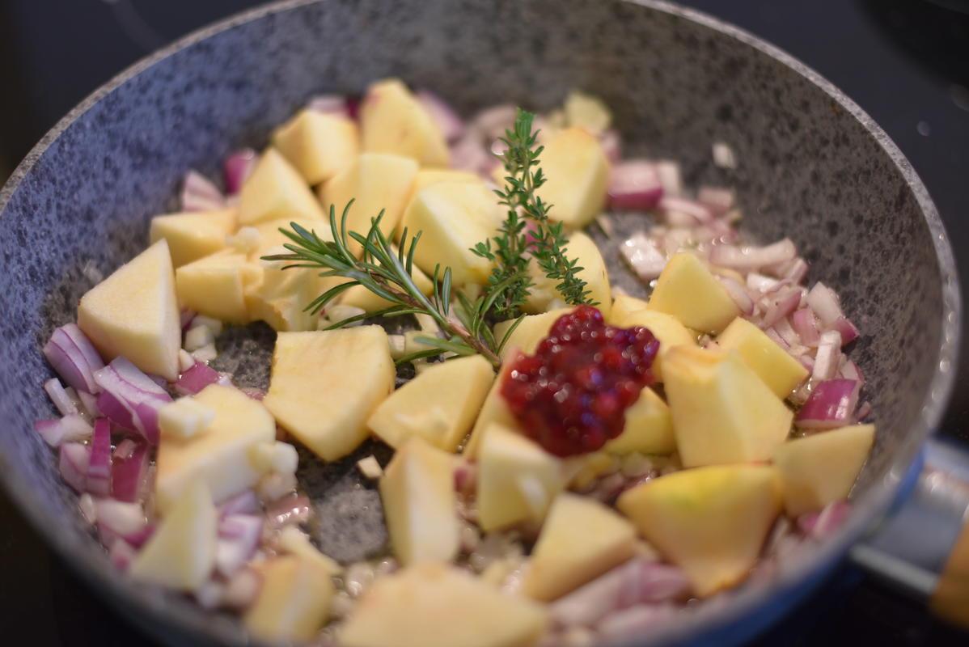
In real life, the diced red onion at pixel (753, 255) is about 2.6 centimetres long.
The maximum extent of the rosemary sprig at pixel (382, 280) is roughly 6.9 centimetres.
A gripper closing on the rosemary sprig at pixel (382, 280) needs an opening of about 3.2 centimetres.
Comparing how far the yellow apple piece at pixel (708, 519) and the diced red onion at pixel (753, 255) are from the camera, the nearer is the yellow apple piece.
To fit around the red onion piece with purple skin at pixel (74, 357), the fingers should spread 1.2 centimetres.
